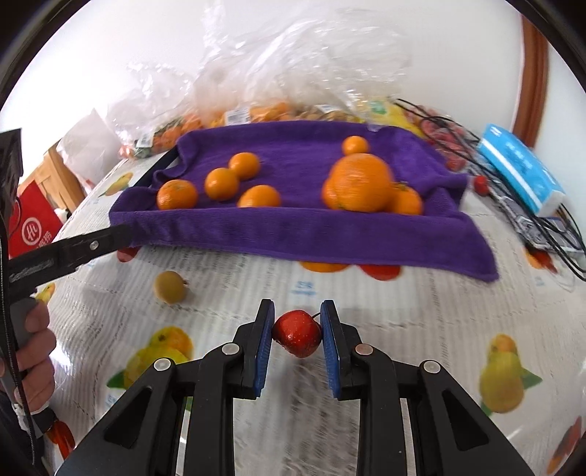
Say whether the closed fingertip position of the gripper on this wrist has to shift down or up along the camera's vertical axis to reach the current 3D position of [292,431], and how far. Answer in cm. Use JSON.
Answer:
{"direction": "down", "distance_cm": 6.2}

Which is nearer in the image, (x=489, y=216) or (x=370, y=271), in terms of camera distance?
(x=370, y=271)

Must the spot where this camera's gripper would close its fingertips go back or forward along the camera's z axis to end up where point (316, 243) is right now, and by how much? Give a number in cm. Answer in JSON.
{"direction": "forward", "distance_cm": 3.1}

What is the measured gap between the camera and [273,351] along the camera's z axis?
12.7 centimetres

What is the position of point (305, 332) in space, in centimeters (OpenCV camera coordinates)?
(0.3, 3.8, 9.8)

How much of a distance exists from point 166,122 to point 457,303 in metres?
0.46

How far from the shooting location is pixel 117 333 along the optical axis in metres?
0.13

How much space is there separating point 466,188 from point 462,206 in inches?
2.11

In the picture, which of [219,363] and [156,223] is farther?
[156,223]

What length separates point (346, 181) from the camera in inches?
5.48

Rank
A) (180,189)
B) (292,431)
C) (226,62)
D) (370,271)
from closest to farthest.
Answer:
(292,431), (370,271), (180,189), (226,62)

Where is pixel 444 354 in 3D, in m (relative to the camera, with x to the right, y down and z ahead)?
(0.096, 0.070, 0.113)

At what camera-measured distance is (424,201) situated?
189 millimetres

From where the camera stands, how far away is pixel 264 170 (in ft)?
0.83

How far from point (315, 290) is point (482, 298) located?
0.459 ft

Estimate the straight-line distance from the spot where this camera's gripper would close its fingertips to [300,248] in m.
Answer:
0.05

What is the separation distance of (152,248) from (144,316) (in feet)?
0.25

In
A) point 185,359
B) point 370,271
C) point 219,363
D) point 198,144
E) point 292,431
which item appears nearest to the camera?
point 219,363

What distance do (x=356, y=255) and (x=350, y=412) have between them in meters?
0.11

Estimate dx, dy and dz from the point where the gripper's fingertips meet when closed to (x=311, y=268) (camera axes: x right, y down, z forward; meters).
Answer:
(0.009, -0.022, 0.038)

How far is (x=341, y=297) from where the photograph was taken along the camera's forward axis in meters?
0.15

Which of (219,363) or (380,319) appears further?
(380,319)

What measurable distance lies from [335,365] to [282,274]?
10.2cm

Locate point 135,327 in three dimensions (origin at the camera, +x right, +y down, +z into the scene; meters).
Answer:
(-0.127, 0.062, 0.135)

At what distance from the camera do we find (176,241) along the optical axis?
0.17 metres

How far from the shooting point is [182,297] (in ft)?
0.49

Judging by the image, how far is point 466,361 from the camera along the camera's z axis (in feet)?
0.35
